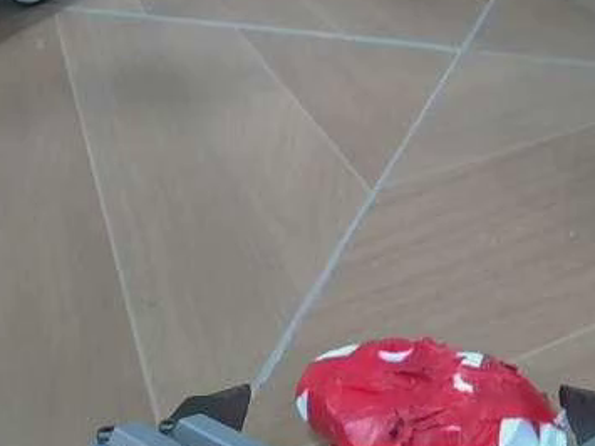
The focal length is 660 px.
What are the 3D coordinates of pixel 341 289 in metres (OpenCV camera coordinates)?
(0.021, 0.032, 0.311)

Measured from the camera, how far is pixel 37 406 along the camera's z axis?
0.913 feet

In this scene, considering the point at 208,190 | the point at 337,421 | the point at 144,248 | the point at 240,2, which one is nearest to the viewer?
the point at 337,421

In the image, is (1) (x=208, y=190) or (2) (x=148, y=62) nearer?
(1) (x=208, y=190)

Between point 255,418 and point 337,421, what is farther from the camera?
point 255,418

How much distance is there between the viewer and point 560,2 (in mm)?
568

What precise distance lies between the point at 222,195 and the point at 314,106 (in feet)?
0.366

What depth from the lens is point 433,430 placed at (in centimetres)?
19.9

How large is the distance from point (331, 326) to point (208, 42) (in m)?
0.346

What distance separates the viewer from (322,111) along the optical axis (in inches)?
17.83

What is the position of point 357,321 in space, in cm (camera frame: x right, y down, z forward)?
(2.8, 4.4, 29.4)

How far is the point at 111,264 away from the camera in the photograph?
0.347 meters

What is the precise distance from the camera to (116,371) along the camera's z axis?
0.945 ft

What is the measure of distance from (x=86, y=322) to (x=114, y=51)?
1.055 feet

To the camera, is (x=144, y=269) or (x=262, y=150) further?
(x=262, y=150)

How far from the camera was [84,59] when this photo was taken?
563 millimetres

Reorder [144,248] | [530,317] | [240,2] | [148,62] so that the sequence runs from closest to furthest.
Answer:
[530,317]
[144,248]
[148,62]
[240,2]

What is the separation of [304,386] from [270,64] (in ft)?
1.130

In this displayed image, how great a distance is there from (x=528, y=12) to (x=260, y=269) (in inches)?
14.70

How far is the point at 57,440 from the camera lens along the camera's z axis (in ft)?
0.866

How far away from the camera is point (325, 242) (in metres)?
0.341

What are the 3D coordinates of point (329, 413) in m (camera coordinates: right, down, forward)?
(0.011, 0.062, 0.212)

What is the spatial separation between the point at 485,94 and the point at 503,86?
0.059 feet
